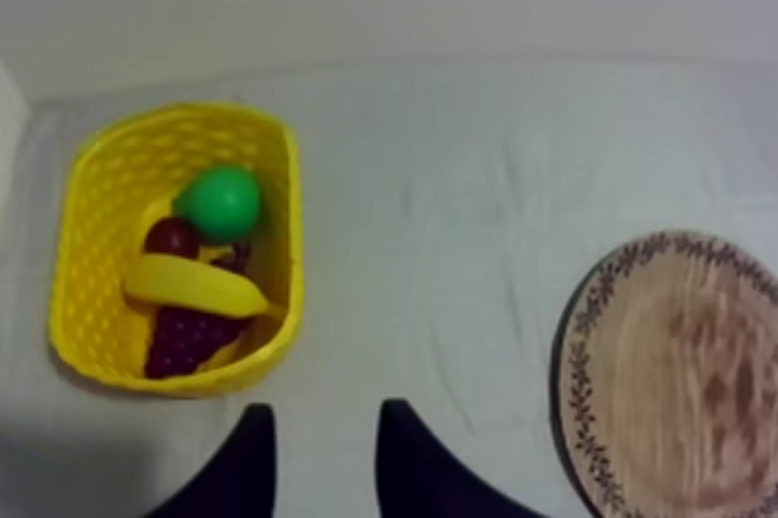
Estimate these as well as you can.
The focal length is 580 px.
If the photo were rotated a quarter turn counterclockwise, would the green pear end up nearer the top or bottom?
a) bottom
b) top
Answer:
a) bottom
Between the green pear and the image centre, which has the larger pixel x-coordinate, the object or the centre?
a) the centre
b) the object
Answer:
a) the centre
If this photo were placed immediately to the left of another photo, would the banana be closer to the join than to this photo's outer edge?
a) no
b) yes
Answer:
a) no
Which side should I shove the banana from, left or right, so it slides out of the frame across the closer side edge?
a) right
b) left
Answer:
a) right
